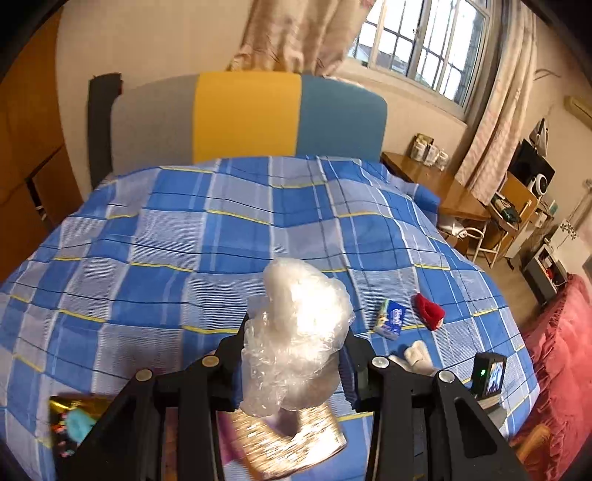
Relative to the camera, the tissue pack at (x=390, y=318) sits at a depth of 40cm.
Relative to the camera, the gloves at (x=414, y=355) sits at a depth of 34cm.
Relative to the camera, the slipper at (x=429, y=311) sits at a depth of 43cm.
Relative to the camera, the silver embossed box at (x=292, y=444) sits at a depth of 18cm.
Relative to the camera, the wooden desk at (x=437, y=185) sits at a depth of 95cm.
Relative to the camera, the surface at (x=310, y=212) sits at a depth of 61cm.
